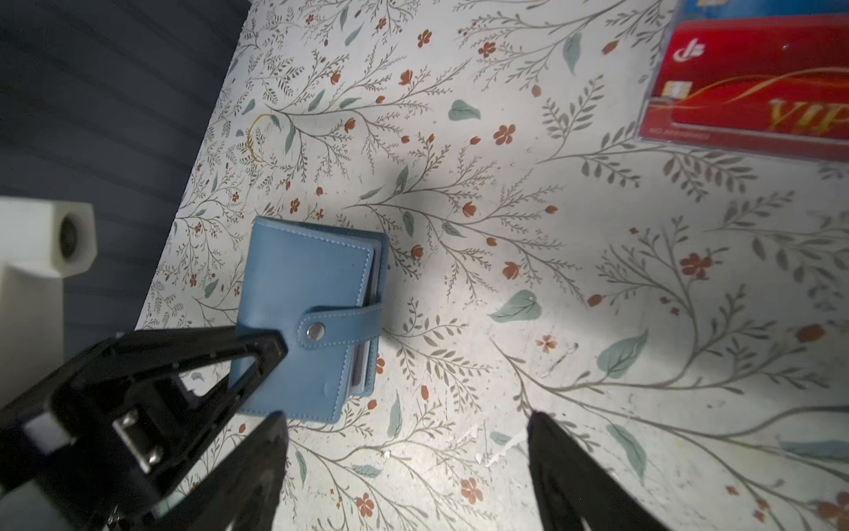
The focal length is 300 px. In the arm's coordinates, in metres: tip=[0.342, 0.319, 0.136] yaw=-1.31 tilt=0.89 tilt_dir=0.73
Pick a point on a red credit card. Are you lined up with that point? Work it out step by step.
Red credit card: pixel (750, 89)
Going straight down, the gripper lands at: (497, 391)
Gap right in the picture ≈ 0.140 m
Gap up in the picture ≈ 0.133 m
Picture right, in the arm's axes = (cos(yaw), sin(yaw)) = (cos(-1.31), sin(-1.31)) = (0.258, -0.966)
Picture up, in the arm's axes = (-sin(yaw), cos(yaw)) = (0.966, 0.258)
Move = gap right × picture right + gap up × picture up = 0.140 × (0.258, -0.966) + 0.133 × (0.966, 0.258) = (0.165, -0.101) m
New position = tip + move = (0.342, 0.319) + (0.165, -0.101) = (0.507, 0.218) m
Distance to move = √(0.165² + (-0.101)²) = 0.193 m
Lined up (within 0.02 m)? 0.193 ≥ 0.02, so no
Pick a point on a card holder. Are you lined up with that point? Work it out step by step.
Card holder: pixel (314, 286)
Going straight down, the gripper lands at: (497, 391)
Gap right in the picture ≈ -0.076 m
Gap up in the picture ≈ 0.057 m
Picture right, in the arm's axes = (cos(yaw), sin(yaw)) = (cos(-1.31), sin(-1.31)) = (0.258, -0.966)
Picture up, in the arm's axes = (-sin(yaw), cos(yaw)) = (0.966, 0.258)
Move = gap right × picture right + gap up × picture up = -0.076 × (0.258, -0.966) + 0.057 × (0.966, 0.258) = (0.035, 0.088) m
New position = tip + move = (0.342, 0.319) + (0.035, 0.088) = (0.377, 0.407) m
Distance to move = √(0.035² + 0.088²) = 0.095 m
Lined up (within 0.02 m)? 0.095 ≥ 0.02, so no
